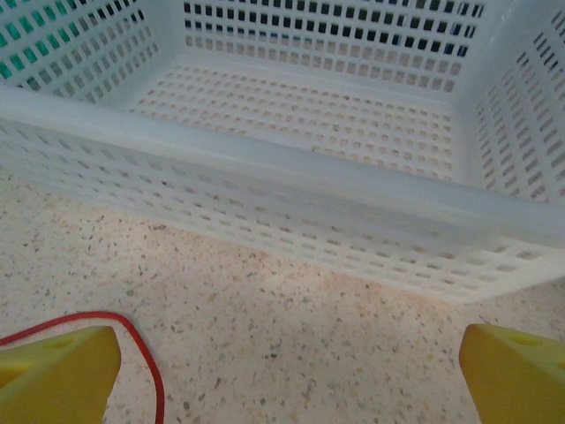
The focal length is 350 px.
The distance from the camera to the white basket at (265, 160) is 3.7 inches.
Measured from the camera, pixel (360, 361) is 6.4 inches away.
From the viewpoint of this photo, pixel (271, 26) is 11.8 inches away.
